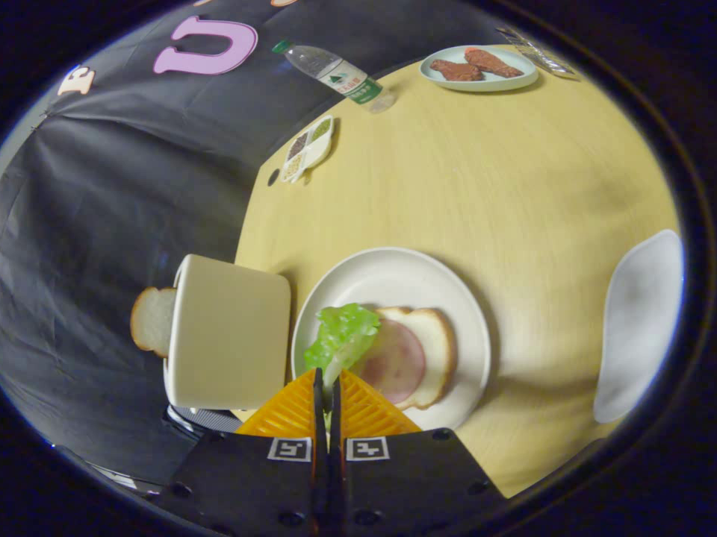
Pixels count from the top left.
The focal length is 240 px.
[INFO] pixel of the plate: (385, 272)
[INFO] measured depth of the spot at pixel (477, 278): 7.3 inches
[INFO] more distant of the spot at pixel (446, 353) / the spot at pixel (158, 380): the spot at pixel (158, 380)
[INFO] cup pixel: can't see any cup
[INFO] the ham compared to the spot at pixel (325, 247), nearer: the ham
